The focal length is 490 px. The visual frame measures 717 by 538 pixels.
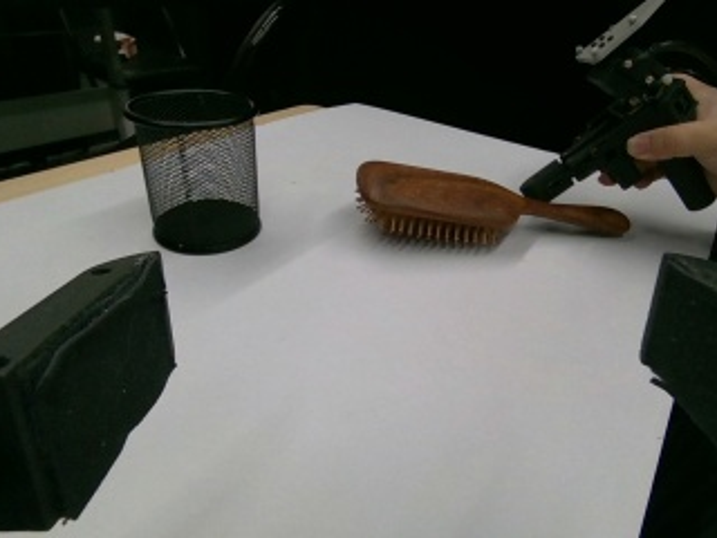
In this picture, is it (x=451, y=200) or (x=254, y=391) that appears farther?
(x=451, y=200)

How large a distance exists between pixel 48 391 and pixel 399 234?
342 mm

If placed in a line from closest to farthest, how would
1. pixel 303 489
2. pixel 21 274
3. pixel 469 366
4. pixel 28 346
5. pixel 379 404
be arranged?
pixel 28 346 < pixel 303 489 < pixel 379 404 < pixel 469 366 < pixel 21 274

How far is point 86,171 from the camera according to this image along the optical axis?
0.51 m

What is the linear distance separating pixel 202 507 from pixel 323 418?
2.65 inches

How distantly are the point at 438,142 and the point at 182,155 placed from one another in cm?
37.2

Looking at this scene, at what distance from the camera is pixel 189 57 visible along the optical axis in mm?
2179

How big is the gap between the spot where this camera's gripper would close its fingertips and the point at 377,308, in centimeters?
21.3

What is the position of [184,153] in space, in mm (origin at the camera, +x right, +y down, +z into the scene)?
(-115, -76, 325)

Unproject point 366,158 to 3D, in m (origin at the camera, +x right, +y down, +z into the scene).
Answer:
(0.009, -0.126, 0.555)

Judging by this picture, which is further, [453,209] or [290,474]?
[453,209]

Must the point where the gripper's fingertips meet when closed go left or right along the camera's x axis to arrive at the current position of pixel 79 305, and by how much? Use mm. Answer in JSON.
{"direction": "left", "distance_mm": 55}

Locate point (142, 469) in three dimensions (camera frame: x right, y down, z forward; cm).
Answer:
(-9.5, 8.8, 21.7)

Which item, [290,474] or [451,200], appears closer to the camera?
[290,474]

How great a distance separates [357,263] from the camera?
0.37m

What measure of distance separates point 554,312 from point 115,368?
304mm

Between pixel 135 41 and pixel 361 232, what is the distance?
7.271ft

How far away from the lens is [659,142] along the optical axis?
34.4cm

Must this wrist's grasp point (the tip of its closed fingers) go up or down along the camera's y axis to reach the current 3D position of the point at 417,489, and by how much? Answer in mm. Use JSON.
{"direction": "down", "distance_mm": 96}

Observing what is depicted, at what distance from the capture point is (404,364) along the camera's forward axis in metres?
0.28

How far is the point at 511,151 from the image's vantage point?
0.60m

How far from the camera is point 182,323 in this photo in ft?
0.98

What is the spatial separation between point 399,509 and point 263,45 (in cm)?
83.9

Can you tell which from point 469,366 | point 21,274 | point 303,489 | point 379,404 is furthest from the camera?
point 21,274

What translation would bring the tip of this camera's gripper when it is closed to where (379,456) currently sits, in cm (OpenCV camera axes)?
(-0.4, 8.6, 11.6)

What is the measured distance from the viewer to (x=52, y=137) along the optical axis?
1712 millimetres

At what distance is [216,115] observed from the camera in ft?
1.22
